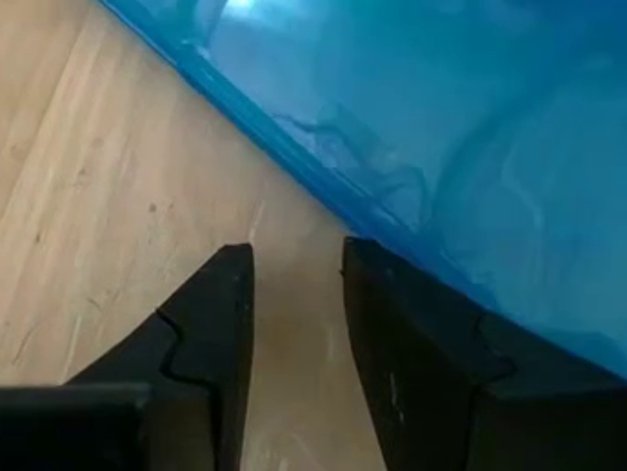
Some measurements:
[request] How far left or right of the fingertips is the blue case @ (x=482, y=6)? Answer in centimeters. Round it.
[reply] right by 4
[request] Which direction, up or down in its own view, must the hand go to point right at the blue case?
[reply] up
